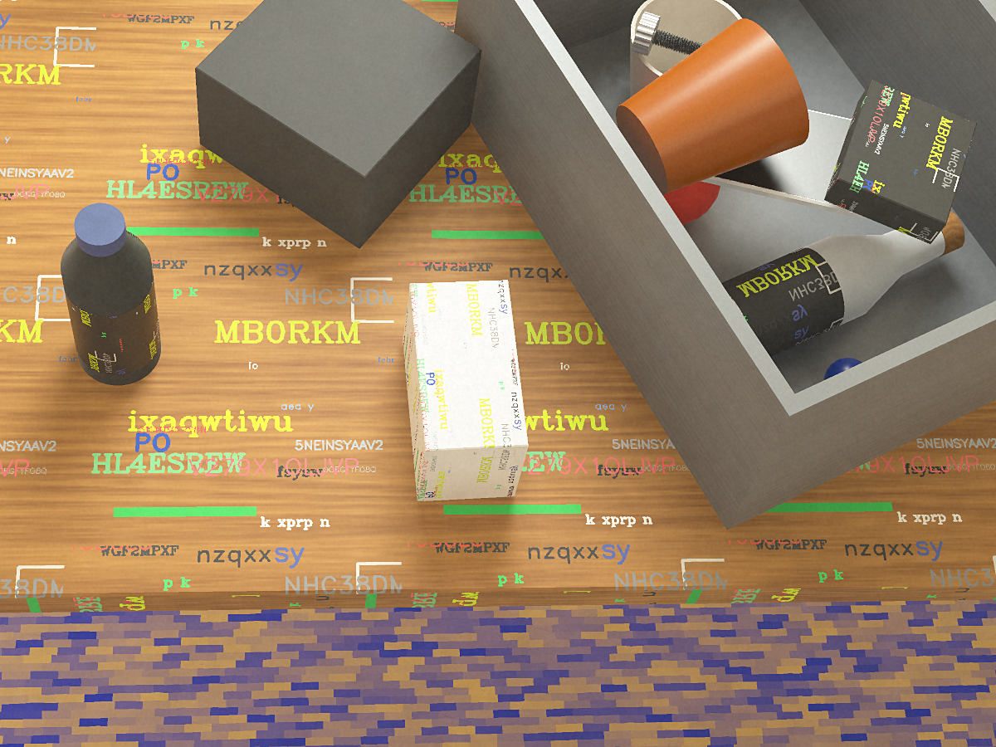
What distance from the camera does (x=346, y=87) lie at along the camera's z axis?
1246 millimetres

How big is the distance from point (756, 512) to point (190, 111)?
0.498 meters

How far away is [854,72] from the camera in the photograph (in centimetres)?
140.8

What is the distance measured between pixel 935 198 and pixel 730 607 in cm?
99.8

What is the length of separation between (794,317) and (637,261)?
0.130 m

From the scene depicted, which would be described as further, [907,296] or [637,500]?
[907,296]

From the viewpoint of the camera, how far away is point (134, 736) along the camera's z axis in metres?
1.970

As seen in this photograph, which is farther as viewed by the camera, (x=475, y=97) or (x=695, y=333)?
(x=475, y=97)

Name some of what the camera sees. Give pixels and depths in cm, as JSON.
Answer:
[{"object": "bottle", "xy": [110, 298], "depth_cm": 112.7}]

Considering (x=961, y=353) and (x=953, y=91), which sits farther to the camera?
(x=953, y=91)

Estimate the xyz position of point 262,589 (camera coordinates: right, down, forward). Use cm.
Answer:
(-14.9, 13.7, 116.8)

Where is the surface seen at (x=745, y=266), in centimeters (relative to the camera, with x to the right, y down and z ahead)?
(17.8, -7.7, 131.8)

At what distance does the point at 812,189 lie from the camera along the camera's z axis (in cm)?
122.8

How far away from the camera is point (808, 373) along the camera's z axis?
4.204 ft

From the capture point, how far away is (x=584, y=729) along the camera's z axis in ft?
6.647

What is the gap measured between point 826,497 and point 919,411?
0.086 meters

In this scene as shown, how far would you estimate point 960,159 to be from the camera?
120.7 centimetres

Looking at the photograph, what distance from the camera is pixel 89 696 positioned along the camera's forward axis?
6.513 feet
